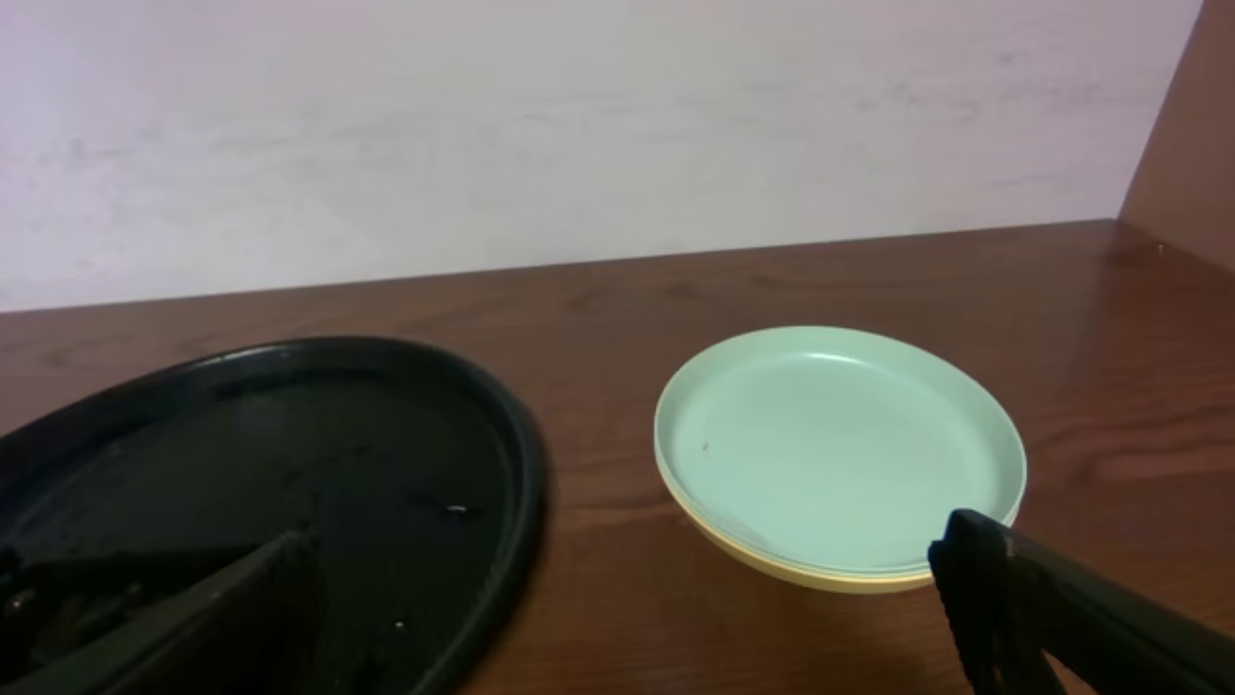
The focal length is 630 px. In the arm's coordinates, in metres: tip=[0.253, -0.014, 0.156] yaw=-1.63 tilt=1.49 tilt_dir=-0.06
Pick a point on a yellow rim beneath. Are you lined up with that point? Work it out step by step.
Yellow rim beneath: pixel (801, 572)
Spot straight below the gripper: below the picture
Error right in the picture: about 0.073 m
Error up in the picture: about 0.123 m
Picture right, in the arm's axes = (cos(yaw), sin(yaw)) = (cos(-1.63), sin(-1.63)) = (-0.059, -0.998)
Picture up, in the arm's axes = (-sin(yaw), cos(yaw)) = (0.998, -0.059)
Move = error right * picture right + error up * picture up = 0.073 * (-0.059, -0.998) + 0.123 * (0.998, -0.059) = (0.118, -0.080) m
Goal = tip + move = (0.253, -0.014) + (0.118, -0.080) = (0.371, -0.094) m
Distance to move = sqrt(0.118^2 + (-0.080)^2) = 0.143 m
Lined up (within 0.02 m)? 0.143 >= 0.02, so no
